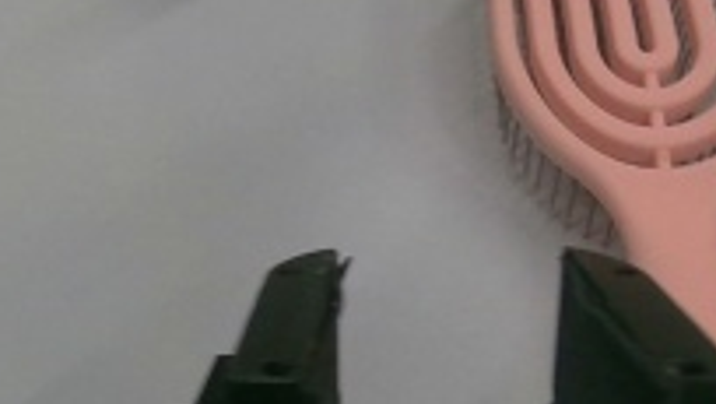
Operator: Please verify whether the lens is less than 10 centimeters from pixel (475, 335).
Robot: No
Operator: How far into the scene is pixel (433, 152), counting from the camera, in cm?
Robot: Looks like 20.2 centimeters.
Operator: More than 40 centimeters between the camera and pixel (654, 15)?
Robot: No
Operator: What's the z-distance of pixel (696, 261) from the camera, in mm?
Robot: Its depth is about 153 millimeters.
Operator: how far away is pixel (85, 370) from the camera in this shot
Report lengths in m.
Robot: 0.166 meters.
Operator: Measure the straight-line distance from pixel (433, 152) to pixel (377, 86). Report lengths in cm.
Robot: Around 2.8 centimeters.
